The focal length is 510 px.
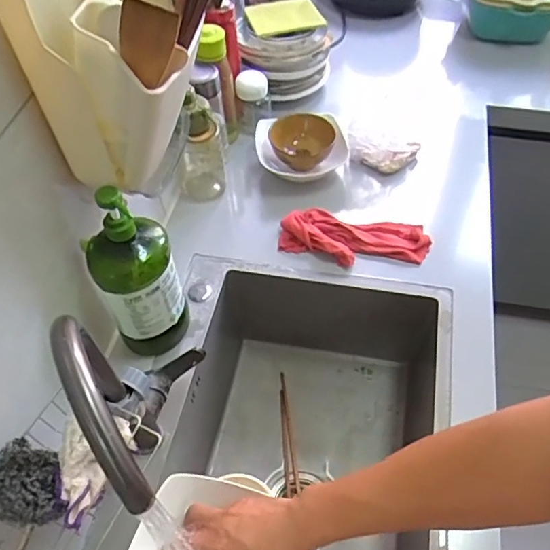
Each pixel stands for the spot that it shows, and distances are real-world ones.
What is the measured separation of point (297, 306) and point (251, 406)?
0.211m

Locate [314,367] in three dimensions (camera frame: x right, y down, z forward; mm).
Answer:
(80, 187, 1010)

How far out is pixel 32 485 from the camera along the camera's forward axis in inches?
21.01

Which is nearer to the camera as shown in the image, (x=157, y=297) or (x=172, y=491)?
(x=172, y=491)

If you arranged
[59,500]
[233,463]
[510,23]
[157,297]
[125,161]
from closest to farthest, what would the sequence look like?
[59,500], [125,161], [157,297], [233,463], [510,23]

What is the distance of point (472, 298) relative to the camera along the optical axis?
128.1 centimetres

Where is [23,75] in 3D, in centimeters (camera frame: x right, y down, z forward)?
(-24.8, -19.4, 55.6)

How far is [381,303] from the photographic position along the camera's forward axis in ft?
2.894

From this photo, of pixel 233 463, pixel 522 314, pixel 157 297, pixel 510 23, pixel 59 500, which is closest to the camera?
pixel 59 500

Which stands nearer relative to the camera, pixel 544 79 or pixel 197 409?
pixel 197 409

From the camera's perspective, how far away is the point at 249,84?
1.051 m

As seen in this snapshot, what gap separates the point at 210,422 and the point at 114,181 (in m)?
0.507

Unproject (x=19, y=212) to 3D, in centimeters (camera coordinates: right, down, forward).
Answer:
(-27.8, -6.4, 59.3)

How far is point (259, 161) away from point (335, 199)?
169 millimetres

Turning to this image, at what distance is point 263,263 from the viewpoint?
902 mm

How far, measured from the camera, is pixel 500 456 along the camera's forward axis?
0.378m

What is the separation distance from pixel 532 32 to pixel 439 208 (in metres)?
0.531

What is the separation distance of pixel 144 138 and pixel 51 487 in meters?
0.392

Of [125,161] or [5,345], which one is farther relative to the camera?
[125,161]

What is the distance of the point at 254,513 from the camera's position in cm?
49.3

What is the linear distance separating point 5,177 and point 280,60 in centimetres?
67.8

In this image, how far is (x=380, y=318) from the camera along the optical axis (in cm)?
91.2

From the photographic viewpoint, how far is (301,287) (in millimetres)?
896
